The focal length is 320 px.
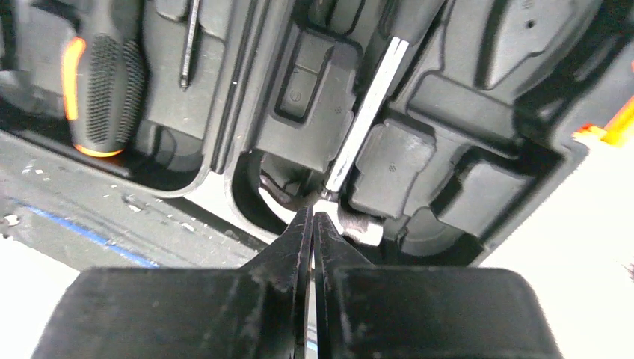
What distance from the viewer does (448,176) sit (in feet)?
0.562

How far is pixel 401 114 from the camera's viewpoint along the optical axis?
155 millimetres

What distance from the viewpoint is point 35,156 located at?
20.8 centimetres

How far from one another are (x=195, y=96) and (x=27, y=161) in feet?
0.467

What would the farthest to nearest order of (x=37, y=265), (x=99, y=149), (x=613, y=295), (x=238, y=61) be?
1. (x=37, y=265)
2. (x=613, y=295)
3. (x=99, y=149)
4. (x=238, y=61)

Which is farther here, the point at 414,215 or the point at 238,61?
the point at 414,215

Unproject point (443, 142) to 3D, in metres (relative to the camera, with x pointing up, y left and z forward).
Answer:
(0.019, -0.063, 0.164)

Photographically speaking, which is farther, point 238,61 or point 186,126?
point 186,126

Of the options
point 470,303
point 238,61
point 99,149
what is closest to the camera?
point 470,303

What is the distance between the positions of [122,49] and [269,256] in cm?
12.2

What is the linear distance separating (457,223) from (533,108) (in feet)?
0.211

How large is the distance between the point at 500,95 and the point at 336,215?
0.330 ft

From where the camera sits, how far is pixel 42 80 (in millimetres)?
157

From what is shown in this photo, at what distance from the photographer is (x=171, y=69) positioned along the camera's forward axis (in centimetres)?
15.7

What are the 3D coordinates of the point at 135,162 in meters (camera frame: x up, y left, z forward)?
(0.010, 0.102, 0.179)

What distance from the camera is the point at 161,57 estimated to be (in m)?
0.155

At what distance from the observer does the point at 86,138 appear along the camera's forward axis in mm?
159

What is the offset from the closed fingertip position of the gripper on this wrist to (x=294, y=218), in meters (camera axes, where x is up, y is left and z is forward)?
(0.002, 0.007, -0.017)

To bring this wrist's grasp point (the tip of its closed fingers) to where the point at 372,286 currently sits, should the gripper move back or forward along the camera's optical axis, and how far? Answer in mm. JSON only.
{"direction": "back", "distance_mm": 117}

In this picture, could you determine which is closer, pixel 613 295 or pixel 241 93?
pixel 241 93

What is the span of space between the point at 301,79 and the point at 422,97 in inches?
2.37

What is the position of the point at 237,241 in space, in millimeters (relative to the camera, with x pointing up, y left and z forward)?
(-42, 57, 224)

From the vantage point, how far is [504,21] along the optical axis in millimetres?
130

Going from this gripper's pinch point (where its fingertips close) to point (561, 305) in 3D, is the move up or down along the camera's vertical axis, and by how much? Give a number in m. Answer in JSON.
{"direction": "down", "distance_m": 0.070}

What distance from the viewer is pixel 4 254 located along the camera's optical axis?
0.820ft

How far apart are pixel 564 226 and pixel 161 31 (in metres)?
0.246

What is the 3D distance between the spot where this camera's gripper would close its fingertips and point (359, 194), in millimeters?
31
